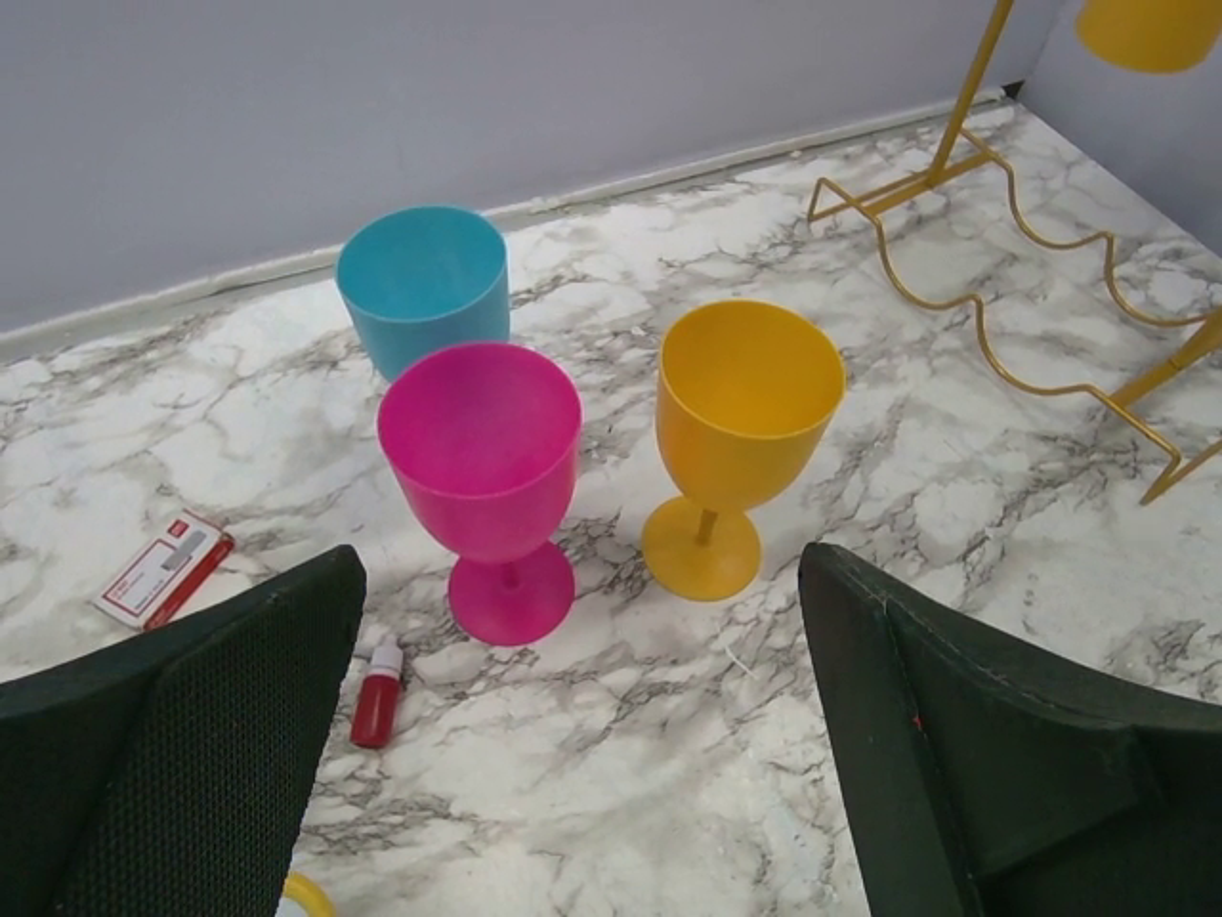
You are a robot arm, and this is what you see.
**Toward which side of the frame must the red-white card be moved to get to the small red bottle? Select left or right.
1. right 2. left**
1

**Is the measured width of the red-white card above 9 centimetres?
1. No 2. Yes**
1

